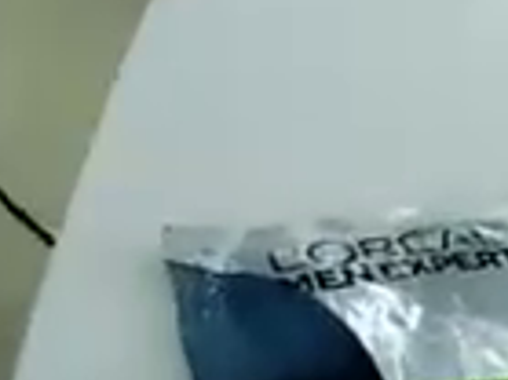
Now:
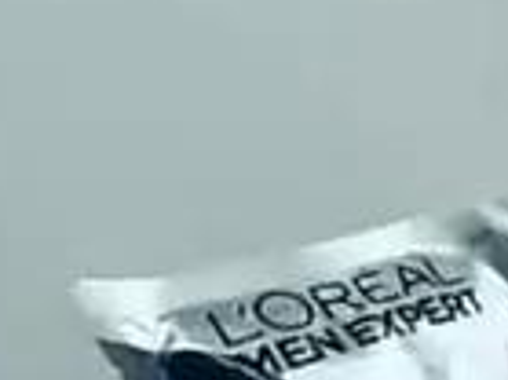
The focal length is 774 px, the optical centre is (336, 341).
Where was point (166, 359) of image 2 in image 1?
moved
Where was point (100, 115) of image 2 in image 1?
out of view
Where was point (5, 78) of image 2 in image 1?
out of view
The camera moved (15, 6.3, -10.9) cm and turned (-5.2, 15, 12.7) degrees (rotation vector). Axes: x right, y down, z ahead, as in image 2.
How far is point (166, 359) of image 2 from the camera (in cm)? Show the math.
In image 1: it moved, so can't triangulate
Depth by eye ~ 13.7 cm
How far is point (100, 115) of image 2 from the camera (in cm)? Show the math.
In image 1: out of view, so can't triangulate
Depth by eye ~ 32.3 cm
